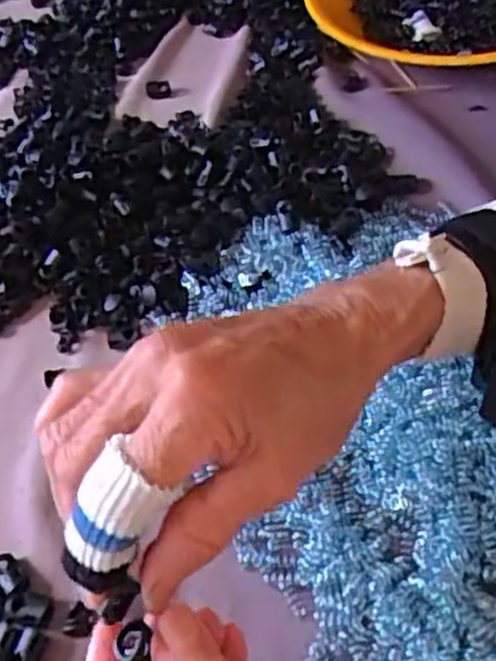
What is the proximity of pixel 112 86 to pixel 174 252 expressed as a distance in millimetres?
233

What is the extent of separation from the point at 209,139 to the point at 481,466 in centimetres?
29.5

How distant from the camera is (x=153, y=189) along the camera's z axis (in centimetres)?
52.2

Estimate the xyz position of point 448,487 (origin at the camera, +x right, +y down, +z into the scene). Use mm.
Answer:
(96, 74, 374)

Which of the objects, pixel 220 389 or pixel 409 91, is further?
pixel 409 91

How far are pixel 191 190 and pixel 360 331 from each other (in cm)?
28.7

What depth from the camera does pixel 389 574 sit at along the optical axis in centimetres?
35.9

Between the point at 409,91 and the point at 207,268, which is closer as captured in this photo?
the point at 207,268

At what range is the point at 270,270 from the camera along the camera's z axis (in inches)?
18.27

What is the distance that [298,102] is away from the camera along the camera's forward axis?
22.59 inches

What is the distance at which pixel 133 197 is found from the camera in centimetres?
51.7

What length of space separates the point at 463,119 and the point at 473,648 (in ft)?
1.21

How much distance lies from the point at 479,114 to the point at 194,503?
16.59 inches

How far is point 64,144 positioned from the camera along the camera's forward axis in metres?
0.56

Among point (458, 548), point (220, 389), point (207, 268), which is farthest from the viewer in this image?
point (207, 268)

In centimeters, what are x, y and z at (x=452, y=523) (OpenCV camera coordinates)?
(9.5, 8.8, 36.6)

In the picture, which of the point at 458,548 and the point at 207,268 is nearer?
the point at 458,548

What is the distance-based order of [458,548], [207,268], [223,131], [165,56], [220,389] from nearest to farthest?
[220,389], [458,548], [207,268], [223,131], [165,56]

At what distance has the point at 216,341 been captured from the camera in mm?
243

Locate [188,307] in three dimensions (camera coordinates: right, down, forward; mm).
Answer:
(-36, -15, 467)

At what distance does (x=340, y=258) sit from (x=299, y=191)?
5.8 cm

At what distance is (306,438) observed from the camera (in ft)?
0.81

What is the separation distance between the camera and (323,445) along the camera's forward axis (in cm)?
25.1
